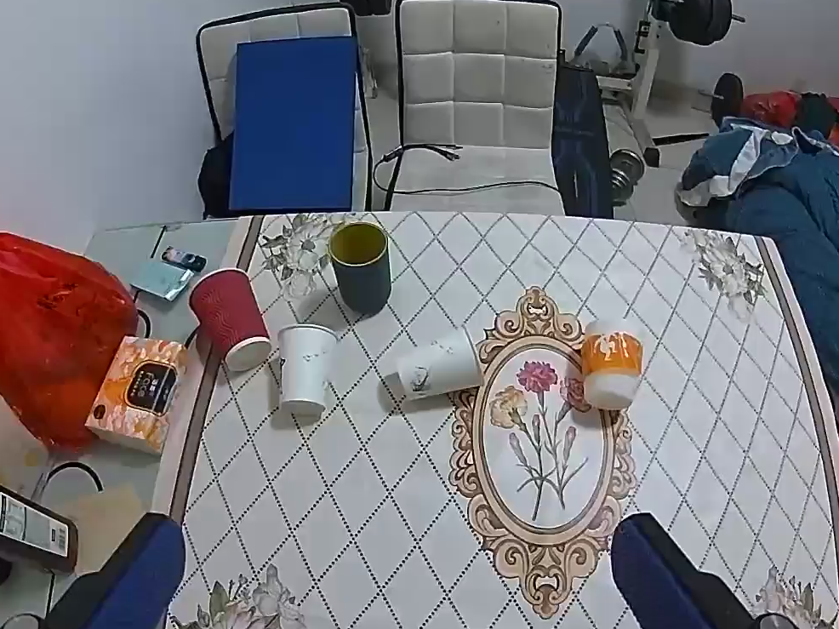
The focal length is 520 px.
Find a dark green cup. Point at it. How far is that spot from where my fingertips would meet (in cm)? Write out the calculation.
Where the fingertips would meet: pixel (394, 494), depth ~ 13.1 cm
Dark green cup: pixel (360, 267), depth ~ 60.4 cm
Ahead = object depth - fingertip depth = 60.4 - 13.1 = 47.3 cm
Right of the fingertips ~ -4.1 cm
Down from the fingertips ~ -14.3 cm
Distance = sqrt(ahead**2 + right**2 + down**2) = sqrt(47.3**2 + (-4.1)**2 + (-14.3)**2) = 49.6 cm
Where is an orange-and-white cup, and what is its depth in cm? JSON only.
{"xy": [609, 358], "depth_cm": 55.2}
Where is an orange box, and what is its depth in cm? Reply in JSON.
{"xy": [137, 392], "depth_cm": 58.1}
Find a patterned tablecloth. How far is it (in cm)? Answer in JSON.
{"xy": [375, 552], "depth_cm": 52.3}
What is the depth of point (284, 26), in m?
1.069
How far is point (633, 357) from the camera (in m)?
0.552
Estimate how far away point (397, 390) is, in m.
0.622
